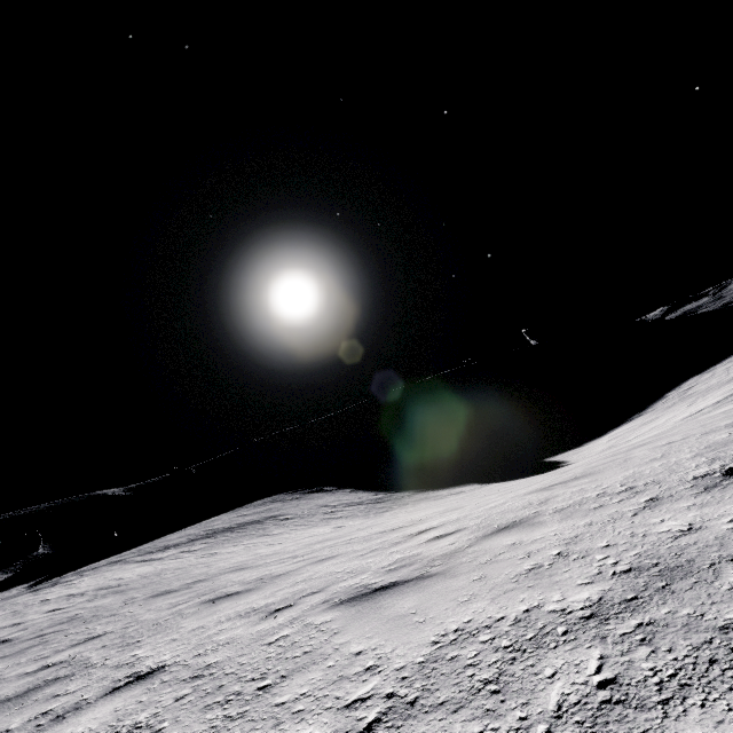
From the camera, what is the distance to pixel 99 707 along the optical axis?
2.96m

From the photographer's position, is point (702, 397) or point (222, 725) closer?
point (222, 725)

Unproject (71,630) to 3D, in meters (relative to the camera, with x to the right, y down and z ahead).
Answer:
(-6.09, 5.45, 7.57)

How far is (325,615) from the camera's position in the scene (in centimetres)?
326

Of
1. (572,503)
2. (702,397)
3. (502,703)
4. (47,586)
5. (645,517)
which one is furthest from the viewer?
(702,397)

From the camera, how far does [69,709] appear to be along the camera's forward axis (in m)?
3.16

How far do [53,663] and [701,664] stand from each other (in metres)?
7.58

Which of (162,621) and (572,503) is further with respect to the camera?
(162,621)

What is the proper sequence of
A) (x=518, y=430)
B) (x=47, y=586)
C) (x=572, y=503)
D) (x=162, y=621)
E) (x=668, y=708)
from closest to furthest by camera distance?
(x=668, y=708)
(x=572, y=503)
(x=162, y=621)
(x=47, y=586)
(x=518, y=430)

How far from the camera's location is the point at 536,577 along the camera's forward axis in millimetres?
2486

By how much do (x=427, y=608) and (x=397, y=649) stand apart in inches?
20.4

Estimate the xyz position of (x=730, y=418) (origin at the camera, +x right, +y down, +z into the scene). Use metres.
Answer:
(7.41, 1.06, 7.46)

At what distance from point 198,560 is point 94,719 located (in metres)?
15.3

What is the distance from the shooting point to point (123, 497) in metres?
78.4

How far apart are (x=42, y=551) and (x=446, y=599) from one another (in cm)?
7348

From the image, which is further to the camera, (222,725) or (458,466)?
(458,466)

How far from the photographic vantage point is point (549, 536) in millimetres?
3328

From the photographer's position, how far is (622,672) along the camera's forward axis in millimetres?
1372

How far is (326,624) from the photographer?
119 inches

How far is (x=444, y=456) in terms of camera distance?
149ft

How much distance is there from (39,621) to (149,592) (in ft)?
11.2

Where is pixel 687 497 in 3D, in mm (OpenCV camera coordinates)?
(2686, 1096, 3064)

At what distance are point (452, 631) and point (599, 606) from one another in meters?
0.81
